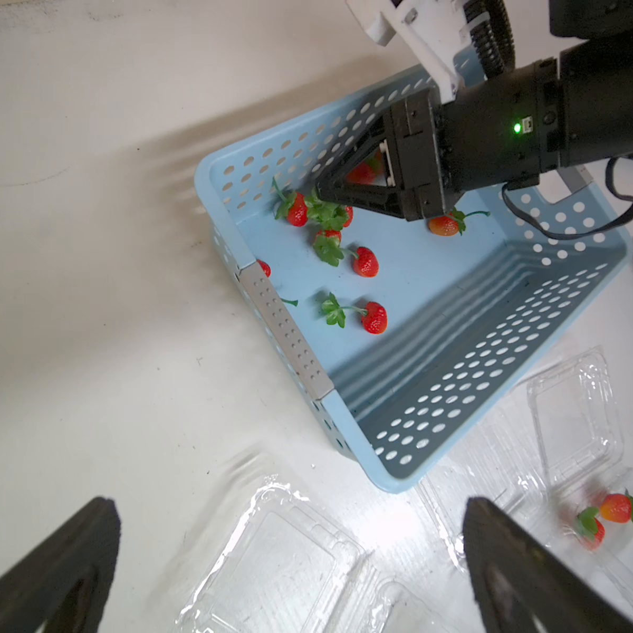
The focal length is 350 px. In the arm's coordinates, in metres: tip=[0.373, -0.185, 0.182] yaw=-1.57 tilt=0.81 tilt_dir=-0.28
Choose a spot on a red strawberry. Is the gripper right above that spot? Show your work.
Red strawberry: pixel (364, 265)
Where the gripper would land: (226, 464)
Gap right in the image ≈ 0.105 m
Gap up in the image ≈ 0.145 m
Image right, in the arm's axes = (cos(yaw), sin(yaw)) = (cos(-1.57), sin(-1.57)) = (0.001, -1.000)
Image up, in the arm's axes = (-sin(yaw), cos(yaw)) = (1.000, 0.001)
Move = gap right * image right + gap up * image up = 0.105 * (0.001, -1.000) + 0.145 * (1.000, 0.001) = (0.145, -0.105) m
New position = tip + move = (0.373, -0.185) + (0.145, -0.105) = (0.518, -0.290) m
Distance to move = sqrt(0.145^2 + (-0.105)^2) = 0.179 m
Lined up (within 0.02 m)? 0.179 >= 0.02, so no
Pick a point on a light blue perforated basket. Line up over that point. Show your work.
Light blue perforated basket: pixel (480, 295)
Where the gripper would land: (226, 464)
Gap right in the image ≈ 0.232 m
Gap up in the image ≈ 0.135 m
Image right, in the arm's axes = (cos(yaw), sin(yaw)) = (cos(-1.57), sin(-1.57)) = (0.001, -1.000)
Image up, in the arm's axes = (-sin(yaw), cos(yaw)) = (1.000, 0.001)
Move = gap right * image right + gap up * image up = 0.232 * (0.001, -1.000) + 0.135 * (1.000, 0.001) = (0.135, -0.232) m
New position = tip + move = (0.373, -0.185) + (0.135, -0.232) = (0.508, -0.417) m
Distance to move = sqrt(0.135^2 + (-0.232)^2) = 0.268 m
Lined up to begin with (within 0.02 m)? 0.268 >= 0.02, so no
